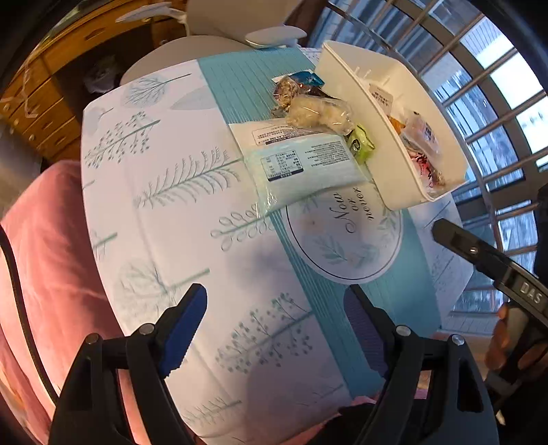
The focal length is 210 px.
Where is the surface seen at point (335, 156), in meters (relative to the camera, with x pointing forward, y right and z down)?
(0.245, 0.078, -0.095)

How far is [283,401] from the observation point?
0.688 feet

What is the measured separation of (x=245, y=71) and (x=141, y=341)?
40.5 cm

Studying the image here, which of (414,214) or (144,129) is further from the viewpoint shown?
(414,214)

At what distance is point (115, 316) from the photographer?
0.614ft

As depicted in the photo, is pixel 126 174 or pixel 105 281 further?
pixel 126 174

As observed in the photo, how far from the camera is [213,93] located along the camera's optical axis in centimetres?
27.1

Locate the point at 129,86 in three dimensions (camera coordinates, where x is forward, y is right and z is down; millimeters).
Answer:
(243, -257, -261)

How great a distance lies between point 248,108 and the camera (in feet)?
0.91

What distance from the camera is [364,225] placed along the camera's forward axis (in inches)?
11.07

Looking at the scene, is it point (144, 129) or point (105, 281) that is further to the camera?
point (144, 129)

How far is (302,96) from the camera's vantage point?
0.786 feet

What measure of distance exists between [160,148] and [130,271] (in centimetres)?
16.3

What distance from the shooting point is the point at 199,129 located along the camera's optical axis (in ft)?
0.84

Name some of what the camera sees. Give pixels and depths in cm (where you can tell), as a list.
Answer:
- pale blue flat pack (305, 168): 24.1 cm
- green packet (361, 144): 25.1 cm
- pink cushion (51, 240)
- round table (144, 212): 21.9 cm
- blue-tipped wrapper (307, 78): 28.8 cm

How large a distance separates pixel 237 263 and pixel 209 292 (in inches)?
1.80

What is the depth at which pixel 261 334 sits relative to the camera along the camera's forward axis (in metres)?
0.22

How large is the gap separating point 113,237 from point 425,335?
0.51 meters
